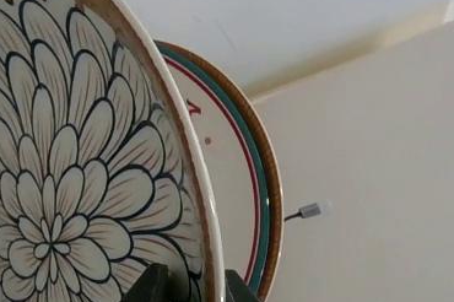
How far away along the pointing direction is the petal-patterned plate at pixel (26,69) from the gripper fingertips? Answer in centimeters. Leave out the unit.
7.7
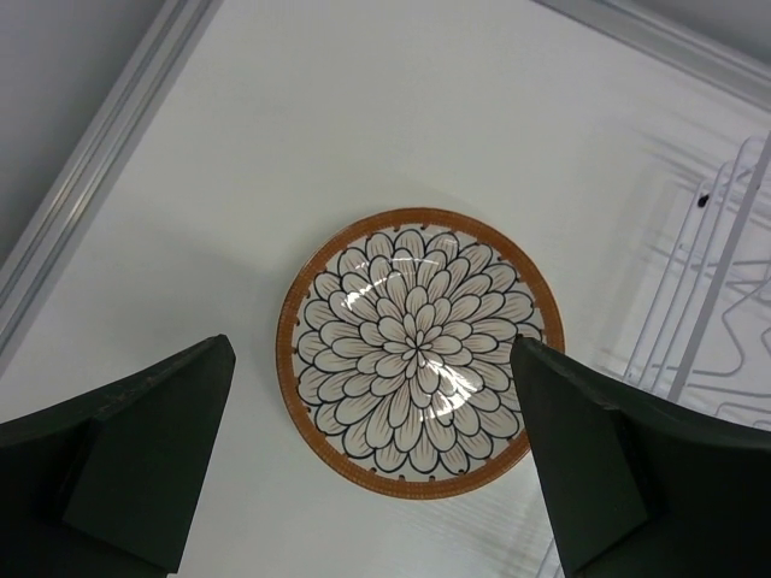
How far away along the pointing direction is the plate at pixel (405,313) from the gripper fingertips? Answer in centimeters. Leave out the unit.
13.3
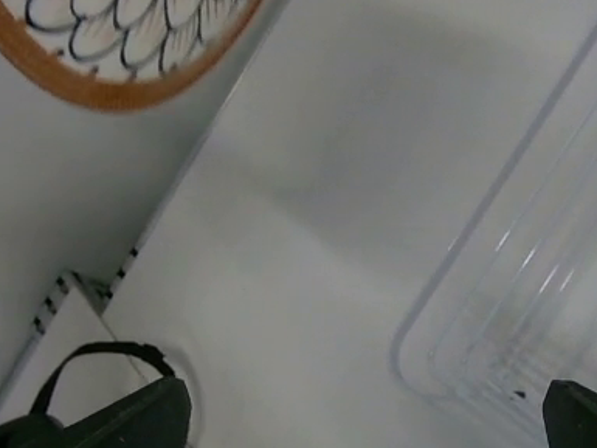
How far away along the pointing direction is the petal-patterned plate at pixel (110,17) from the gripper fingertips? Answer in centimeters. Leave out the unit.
15.9
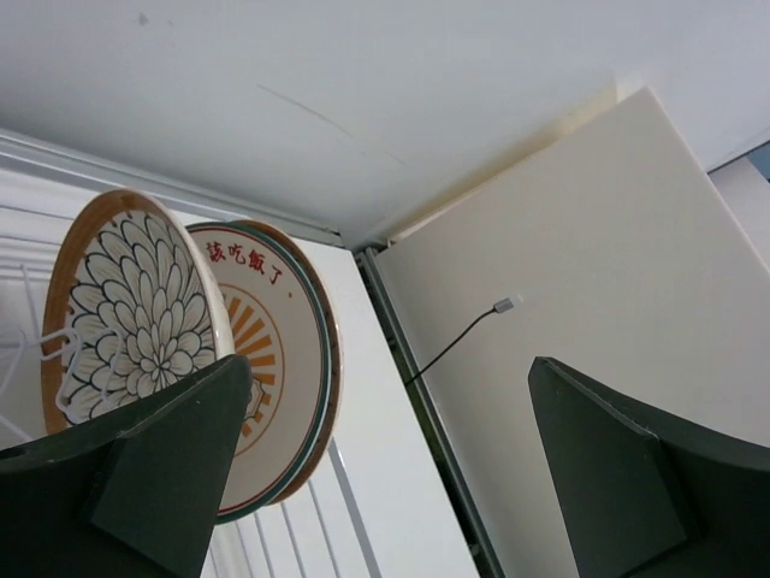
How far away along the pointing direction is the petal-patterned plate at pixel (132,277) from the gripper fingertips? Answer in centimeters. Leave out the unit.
10.9
